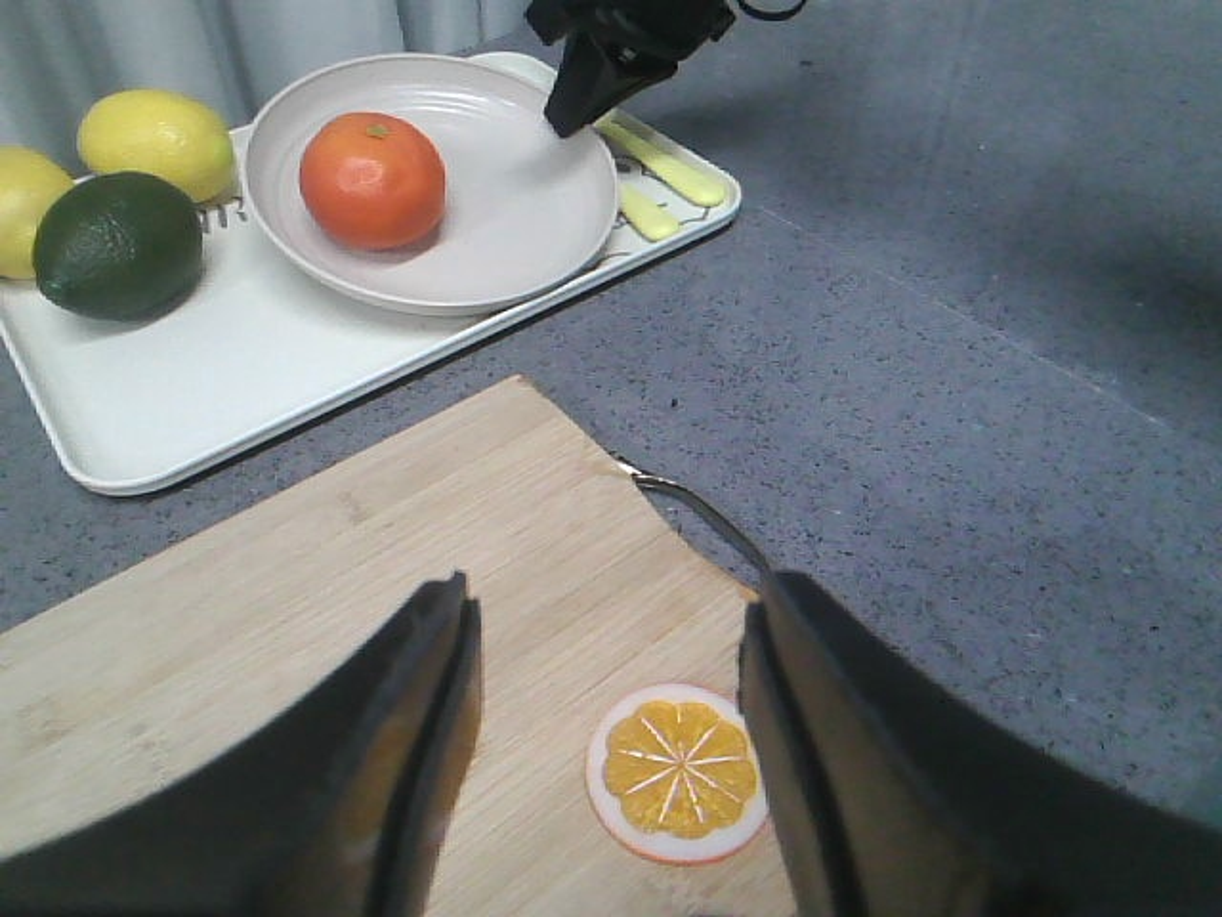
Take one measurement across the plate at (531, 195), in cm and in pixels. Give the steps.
Real size ≈ 19.7 cm
Edge pixels: (249, 147), (614, 223)
Size in the image = √((614 − 249)² + (223 − 147)²) = 373 px
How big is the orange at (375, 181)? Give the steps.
Real size ≈ 7.3 cm
Edge pixels: (300, 181), (445, 181)
Size in the image = 445 − 300 = 145 px
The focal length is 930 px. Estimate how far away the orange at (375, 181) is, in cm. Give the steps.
Distance = focal length × real size ÷ size in the image = 930 × 7.3 ÷ 145 = 46.8 cm
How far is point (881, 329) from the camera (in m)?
0.47
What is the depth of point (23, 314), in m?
0.48
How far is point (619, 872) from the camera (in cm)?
27.6
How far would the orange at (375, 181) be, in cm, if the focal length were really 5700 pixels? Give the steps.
Distance = focal length × real size ÷ size in the image = 5700 × 7.3 ÷ 145 = 287.0 cm
